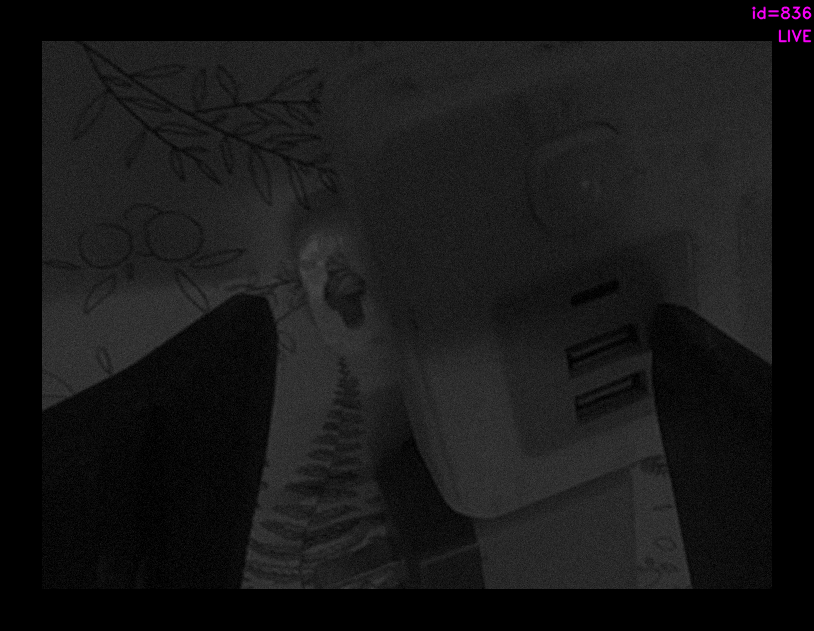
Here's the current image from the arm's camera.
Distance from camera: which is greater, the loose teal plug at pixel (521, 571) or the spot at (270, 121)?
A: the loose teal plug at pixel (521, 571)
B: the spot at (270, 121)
A: the loose teal plug at pixel (521, 571)
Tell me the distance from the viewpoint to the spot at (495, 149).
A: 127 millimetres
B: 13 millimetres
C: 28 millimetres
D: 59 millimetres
A: 127 millimetres
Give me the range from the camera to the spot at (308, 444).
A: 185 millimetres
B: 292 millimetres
A: 185 millimetres
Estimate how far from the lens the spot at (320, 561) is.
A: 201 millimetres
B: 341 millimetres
A: 201 millimetres
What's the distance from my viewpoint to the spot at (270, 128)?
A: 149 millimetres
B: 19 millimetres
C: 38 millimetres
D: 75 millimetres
A: 149 millimetres
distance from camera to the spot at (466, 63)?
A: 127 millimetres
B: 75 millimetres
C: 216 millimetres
A: 127 millimetres
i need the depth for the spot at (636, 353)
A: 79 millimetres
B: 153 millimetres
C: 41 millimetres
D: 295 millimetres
B: 153 millimetres
